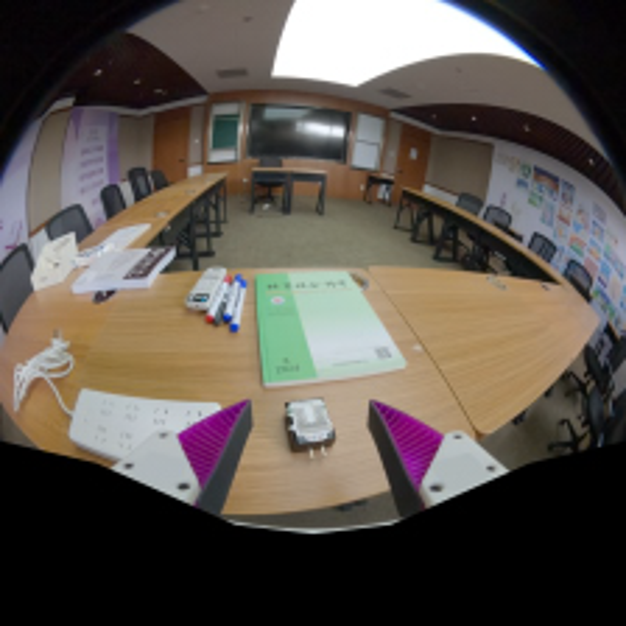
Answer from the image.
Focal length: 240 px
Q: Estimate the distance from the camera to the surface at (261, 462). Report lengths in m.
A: ~0.22 m
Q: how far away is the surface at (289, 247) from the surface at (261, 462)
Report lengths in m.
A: ~2.51 m
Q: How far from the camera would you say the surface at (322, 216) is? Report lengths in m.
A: ~3.82 m
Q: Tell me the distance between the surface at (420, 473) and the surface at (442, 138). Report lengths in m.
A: ~7.50 m
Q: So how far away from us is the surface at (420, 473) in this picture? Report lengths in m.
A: ~0.07 m
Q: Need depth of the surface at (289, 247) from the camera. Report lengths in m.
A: ~2.57 m
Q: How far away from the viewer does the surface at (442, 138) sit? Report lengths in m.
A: ~4.63 m
